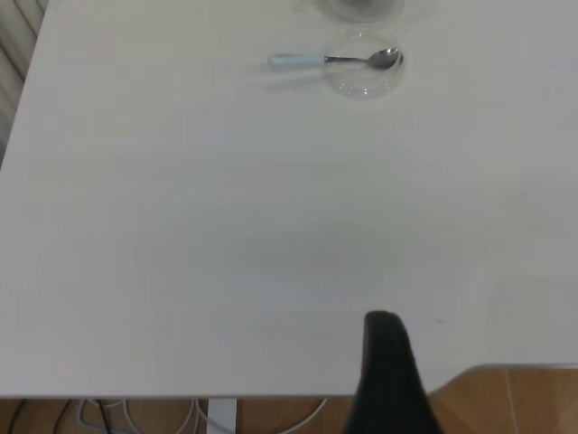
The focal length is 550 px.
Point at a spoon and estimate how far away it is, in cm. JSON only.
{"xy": [384, 59], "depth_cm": 58.8}
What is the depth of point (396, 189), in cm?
52.1
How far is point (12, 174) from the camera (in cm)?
54.0
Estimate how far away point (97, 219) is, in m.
0.52
